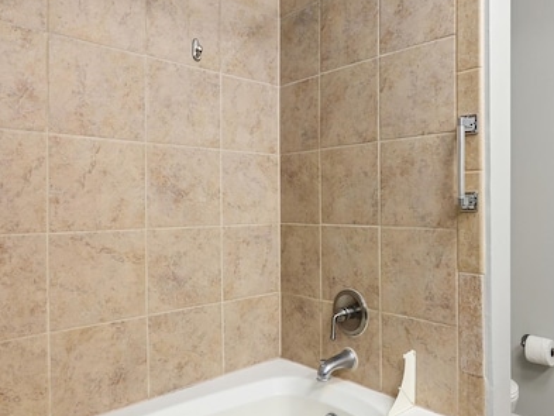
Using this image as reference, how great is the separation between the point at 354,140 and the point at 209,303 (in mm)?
736

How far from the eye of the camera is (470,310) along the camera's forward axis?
1.17 m

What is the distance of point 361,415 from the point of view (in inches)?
51.8

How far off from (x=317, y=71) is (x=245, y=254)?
70cm

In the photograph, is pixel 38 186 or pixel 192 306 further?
pixel 192 306

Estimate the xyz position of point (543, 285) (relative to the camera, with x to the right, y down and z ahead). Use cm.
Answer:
(119, 35, 191)

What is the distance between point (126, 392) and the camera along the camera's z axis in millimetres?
1412

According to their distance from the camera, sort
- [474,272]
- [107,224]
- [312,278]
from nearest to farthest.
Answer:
[474,272] → [107,224] → [312,278]

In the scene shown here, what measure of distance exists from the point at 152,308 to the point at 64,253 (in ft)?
1.01

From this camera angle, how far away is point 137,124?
4.67 ft

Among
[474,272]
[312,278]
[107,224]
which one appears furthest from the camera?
[312,278]

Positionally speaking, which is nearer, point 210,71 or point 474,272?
point 474,272

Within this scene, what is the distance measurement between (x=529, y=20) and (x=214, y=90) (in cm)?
146

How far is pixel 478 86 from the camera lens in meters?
1.14

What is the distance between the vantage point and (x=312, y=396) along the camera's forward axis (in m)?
1.49

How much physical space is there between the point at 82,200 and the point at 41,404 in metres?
0.54

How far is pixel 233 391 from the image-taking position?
1486mm

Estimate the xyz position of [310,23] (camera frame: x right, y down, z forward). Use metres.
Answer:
(0.12, -0.66, 1.62)

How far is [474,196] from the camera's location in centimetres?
115

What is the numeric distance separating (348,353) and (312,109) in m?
0.84

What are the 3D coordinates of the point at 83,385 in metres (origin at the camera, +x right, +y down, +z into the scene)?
(-0.53, 0.49, 1.34)

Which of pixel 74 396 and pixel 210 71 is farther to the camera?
pixel 210 71

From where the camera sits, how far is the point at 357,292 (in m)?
1.46
